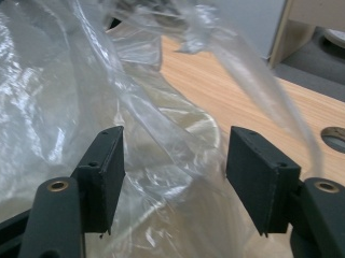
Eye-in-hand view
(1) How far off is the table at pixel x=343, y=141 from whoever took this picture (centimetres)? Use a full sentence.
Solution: Looking through the camera, the table at pixel x=343, y=141 is about 31.9cm away.
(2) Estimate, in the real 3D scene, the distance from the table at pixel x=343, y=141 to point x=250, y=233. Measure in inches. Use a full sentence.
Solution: The table at pixel x=343, y=141 and point x=250, y=233 are 7.5in apart.
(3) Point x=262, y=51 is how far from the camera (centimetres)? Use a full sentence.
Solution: From the lens, point x=262, y=51 is about 150.1cm away.
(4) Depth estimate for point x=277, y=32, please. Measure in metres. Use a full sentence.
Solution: From the viewpoint of this photo, point x=277, y=32 is 1.380m away.
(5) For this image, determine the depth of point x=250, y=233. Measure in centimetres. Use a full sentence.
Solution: Point x=250, y=233 has a depth from the camera of 23.1cm.
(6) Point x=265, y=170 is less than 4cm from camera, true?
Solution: no
